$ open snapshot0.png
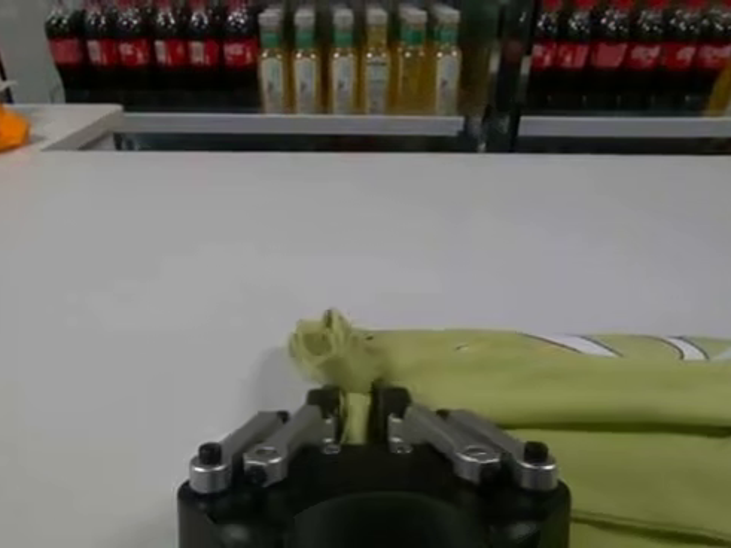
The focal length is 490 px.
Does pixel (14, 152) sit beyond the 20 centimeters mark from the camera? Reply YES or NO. YES.
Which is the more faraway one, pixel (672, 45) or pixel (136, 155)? Of pixel (672, 45) and pixel (136, 155), the one sitting further away is pixel (672, 45).
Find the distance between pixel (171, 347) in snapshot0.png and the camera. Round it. The range from the camera to pixel (171, 347) in snapshot0.png is 27 centimeters.
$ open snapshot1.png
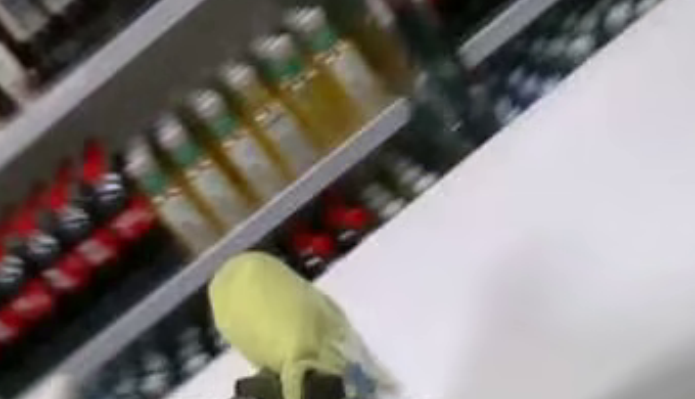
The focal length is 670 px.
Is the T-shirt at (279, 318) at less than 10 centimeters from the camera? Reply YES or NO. NO.
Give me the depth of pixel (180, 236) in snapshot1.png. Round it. Pixel (180, 236) in snapshot1.png lies at roughly 111 centimeters from the camera.
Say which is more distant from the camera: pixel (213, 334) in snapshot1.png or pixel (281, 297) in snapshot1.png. Given pixel (213, 334) in snapshot1.png and pixel (281, 297) in snapshot1.png, the farther one from the lens is pixel (213, 334) in snapshot1.png.
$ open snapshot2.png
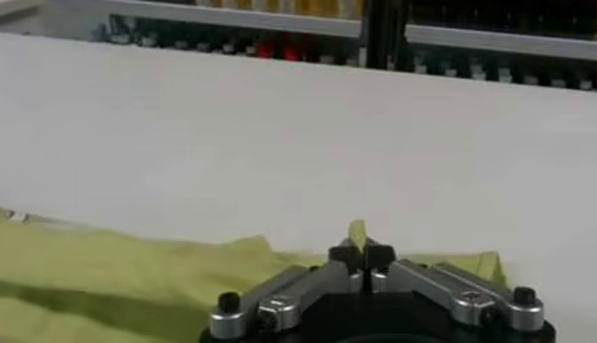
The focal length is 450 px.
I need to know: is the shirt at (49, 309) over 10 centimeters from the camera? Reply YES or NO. YES.
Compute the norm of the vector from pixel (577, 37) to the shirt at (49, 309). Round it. The real-world distance between pixel (577, 37) and the shirt at (49, 309) is approximately 109 centimeters.
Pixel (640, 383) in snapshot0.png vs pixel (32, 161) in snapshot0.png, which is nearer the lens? Checking pixel (640, 383) in snapshot0.png against pixel (32, 161) in snapshot0.png, the one with less depth is pixel (640, 383) in snapshot0.png.
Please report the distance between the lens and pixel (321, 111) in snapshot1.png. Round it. Measured from the camera, pixel (321, 111) in snapshot1.png is 113 centimeters away.
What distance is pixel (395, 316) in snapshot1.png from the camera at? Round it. Measured from the camera, pixel (395, 316) in snapshot1.png is 51 centimeters away.
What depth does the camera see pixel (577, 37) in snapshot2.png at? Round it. In camera coordinates, pixel (577, 37) in snapshot2.png has a depth of 94 centimeters.
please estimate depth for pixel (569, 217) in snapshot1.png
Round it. The z-distance from the camera to pixel (569, 217) in snapshot1.png is 49 centimeters.
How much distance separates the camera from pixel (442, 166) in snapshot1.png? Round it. Seen from the camera, pixel (442, 166) in snapshot1.png lies at a depth of 121 centimeters.
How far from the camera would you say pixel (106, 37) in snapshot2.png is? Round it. The image puts pixel (106, 37) in snapshot2.png at a depth of 138 centimeters.
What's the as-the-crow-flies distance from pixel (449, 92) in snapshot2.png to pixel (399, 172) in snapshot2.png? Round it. Between pixel (449, 92) in snapshot2.png and pixel (399, 172) in snapshot2.png, the distance is 19 centimeters.
